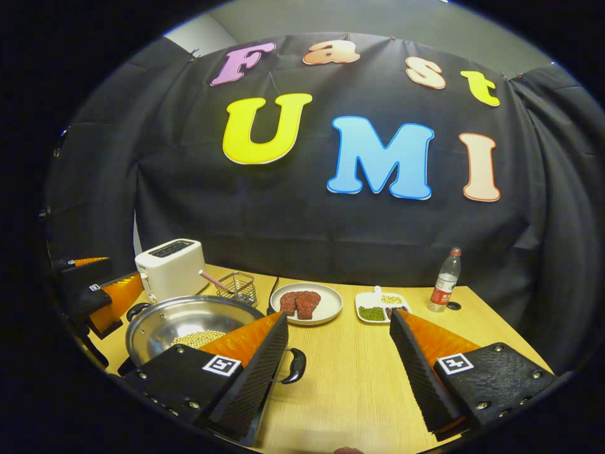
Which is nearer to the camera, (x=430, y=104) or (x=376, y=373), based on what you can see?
(x=376, y=373)

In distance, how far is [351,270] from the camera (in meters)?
0.674

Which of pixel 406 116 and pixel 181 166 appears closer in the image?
pixel 406 116

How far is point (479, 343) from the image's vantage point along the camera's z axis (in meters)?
0.275

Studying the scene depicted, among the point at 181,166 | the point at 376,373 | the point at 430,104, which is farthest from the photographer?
the point at 181,166

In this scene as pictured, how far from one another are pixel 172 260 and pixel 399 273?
28.30 inches

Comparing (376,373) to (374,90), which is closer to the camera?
(376,373)

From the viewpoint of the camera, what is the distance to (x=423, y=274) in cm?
61.1

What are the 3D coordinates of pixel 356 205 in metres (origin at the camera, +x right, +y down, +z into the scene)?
(0.171, -0.080, 0.629)

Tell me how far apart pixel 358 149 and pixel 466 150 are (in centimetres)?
40.4

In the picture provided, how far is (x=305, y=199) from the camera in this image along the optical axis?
66.1 cm

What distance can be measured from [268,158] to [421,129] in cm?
53.4

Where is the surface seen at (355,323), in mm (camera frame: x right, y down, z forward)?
(129, 288, 465)

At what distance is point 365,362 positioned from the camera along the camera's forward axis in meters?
0.318

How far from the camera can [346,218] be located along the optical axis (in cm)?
64.4

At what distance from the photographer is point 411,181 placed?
1.871ft

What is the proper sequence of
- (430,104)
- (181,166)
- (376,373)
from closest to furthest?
(376,373) < (430,104) < (181,166)

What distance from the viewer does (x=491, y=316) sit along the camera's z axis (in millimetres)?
358

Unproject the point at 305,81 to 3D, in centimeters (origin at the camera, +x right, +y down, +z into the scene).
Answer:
(-2.1, -62.4, 57.7)

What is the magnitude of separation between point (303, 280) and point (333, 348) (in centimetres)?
36.1

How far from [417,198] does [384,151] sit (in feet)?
0.680

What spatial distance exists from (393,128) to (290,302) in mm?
694

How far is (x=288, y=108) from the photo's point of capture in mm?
603
